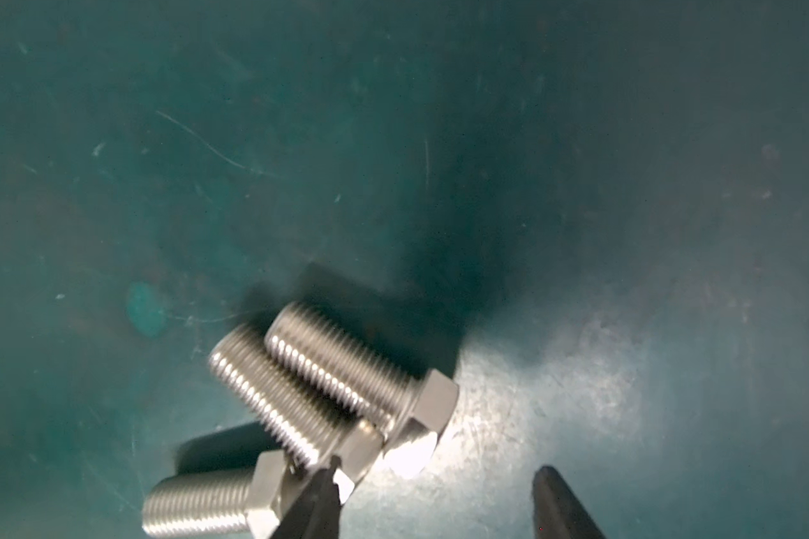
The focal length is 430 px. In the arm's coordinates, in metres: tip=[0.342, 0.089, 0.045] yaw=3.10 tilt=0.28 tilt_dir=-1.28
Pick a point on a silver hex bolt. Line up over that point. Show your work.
Silver hex bolt: at (224, 501)
Going straight down, the gripper lands at: (435, 434)
Error right in the image ≈ -0.059 m
Error up in the image ≈ -0.020 m
Image right, in the arm's axes = (cos(yaw), sin(yaw)) = (cos(3.10), sin(3.10)) = (-0.999, 0.042)
Image up, in the arm's axes = (-sin(yaw), cos(yaw)) = (-0.042, -0.999)
Move = error right × image right + error up × image up = -0.059 × (-0.999, 0.042) + (-0.020) × (-0.042, -0.999) = (0.060, 0.018) m
New position = tip + move = (0.342, 0.089) + (0.060, 0.018) = (0.402, 0.107) m
Distance to move = √(0.060² + 0.018²) = 0.063 m
Lined up to begin with (within 0.02 m)? 0.063 ≥ 0.02, so no
